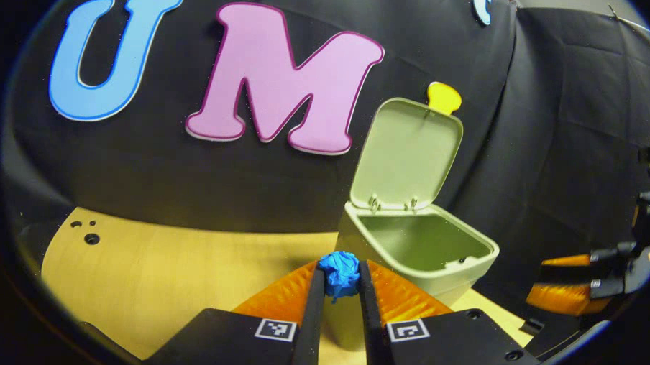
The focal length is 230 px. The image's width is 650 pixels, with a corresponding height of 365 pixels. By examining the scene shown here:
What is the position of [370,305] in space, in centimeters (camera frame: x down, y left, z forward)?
(6.2, -1.9, 8.7)

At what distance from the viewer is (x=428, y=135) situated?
0.351 metres

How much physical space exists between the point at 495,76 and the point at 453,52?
0.273 meters

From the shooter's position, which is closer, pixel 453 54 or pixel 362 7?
pixel 362 7

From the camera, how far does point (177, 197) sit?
443mm

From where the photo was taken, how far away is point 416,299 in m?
0.087

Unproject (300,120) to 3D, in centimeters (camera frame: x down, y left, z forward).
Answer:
(-13.8, 5.0, 43.6)

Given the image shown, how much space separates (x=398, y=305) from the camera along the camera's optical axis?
84 millimetres

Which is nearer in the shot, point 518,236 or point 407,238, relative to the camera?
point 407,238

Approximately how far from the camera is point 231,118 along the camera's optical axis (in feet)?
1.224

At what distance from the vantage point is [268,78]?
354 millimetres

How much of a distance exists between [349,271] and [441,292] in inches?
7.11

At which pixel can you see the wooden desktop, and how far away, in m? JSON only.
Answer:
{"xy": [165, 269], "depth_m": 0.390}

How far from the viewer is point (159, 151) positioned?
36.0cm

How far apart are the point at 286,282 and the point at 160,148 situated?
0.406 metres

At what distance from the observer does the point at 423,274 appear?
196 mm

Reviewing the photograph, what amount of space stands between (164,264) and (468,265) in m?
0.575
